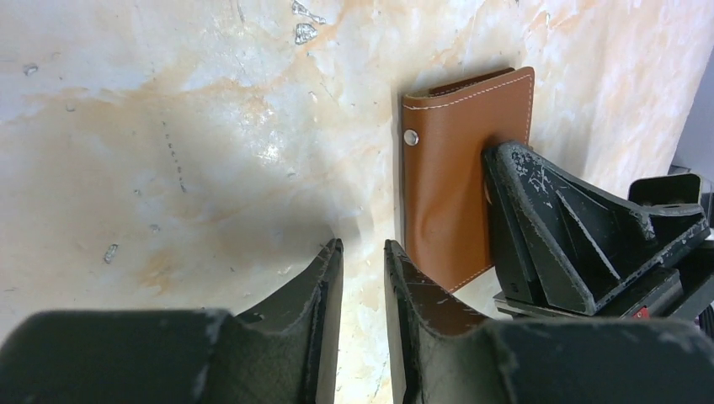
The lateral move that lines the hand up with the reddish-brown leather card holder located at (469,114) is 0.045 m to the right.
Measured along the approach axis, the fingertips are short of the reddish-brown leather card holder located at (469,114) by 0.045 m.
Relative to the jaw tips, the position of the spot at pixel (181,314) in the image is lower.
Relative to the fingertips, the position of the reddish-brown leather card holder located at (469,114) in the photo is higher.
